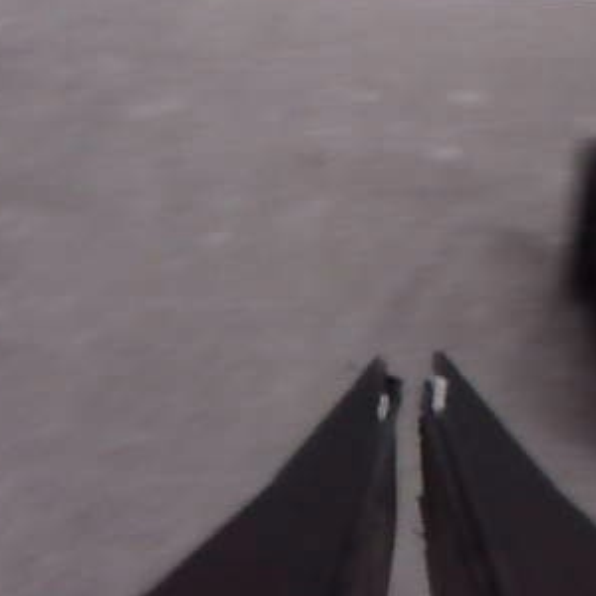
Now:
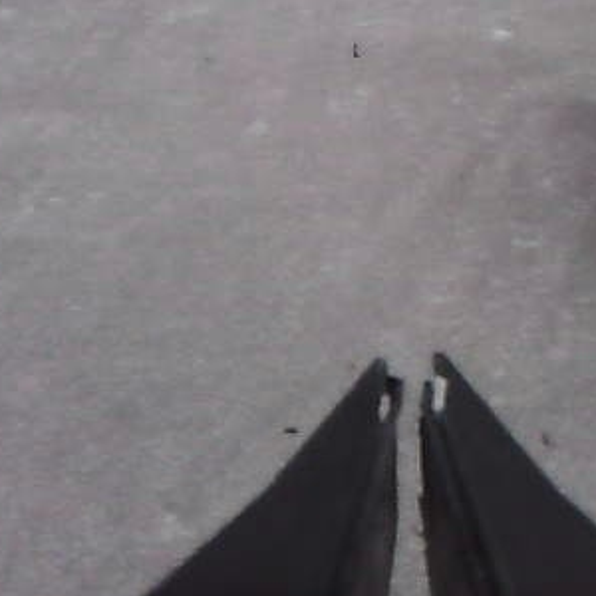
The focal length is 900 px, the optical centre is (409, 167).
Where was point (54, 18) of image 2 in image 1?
[29, 106]
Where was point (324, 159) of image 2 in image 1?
[279, 274]
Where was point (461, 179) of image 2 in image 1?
[403, 303]
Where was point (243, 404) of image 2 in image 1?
[193, 521]
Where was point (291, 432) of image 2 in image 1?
hidden
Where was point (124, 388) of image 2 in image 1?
[85, 500]
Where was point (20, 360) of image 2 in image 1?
out of view
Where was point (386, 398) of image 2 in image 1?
on the gripper
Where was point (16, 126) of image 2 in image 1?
out of view
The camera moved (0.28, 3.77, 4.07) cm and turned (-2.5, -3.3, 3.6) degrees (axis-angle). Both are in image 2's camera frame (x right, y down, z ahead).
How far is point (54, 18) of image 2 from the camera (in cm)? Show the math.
In image 1: (29, 106)
Lens distortion: small
Corrected for the turn = (29, 106) rotated by (2.5, 3.3, -3.6) degrees = (83, 90)
Disparity in y = 90 - 18 = 72 px
Pixels from centre = 90 - 167 = -77 px
Depth = (focal length * move down - pixels from centre * move ahead) / disparity = (900 * 3.77 - (-77) * 4.07) / 72 = (3393 - (-313.39)) / 72 = 3706.39 / 72 = 51.5 cm
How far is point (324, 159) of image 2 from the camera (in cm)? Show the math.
In image 1: (279, 274)
Lens distortion: small
Corrected for the turn = (279, 274) rotated by (2.5, 3.3, -3.6) degrees = (338, 240)
Disparity in y = 240 - 159 = 81 px
Pixels from centre = 240 - 167 = 73 px
Depth = (focal length * move down - pixels from centre * move ahead) / disparity = (900 * 3.77 - 73 * 4.07) / 81 = (3393 - 297.11) / 81 = 3095.89 / 81 = 38.2 cm
